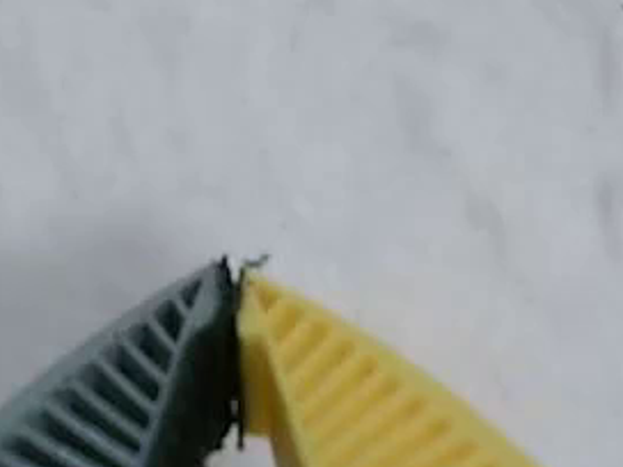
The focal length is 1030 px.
Along the viewing direction, how far away is the spot at (585, 449)?
[a] 14 cm
[b] 25 cm
[a]
The spot at (431, 282): more than 7.4 cm from the lens or not?
[a] No
[b] Yes
[b]
Length of the straight line joining the spot at (525, 49) and the spot at (3, 232)?
[a] 8 cm
[b] 14 cm
[a]
Depth reading at the spot at (182, 161)?
[a] 15 cm
[b] 26 cm
[a]
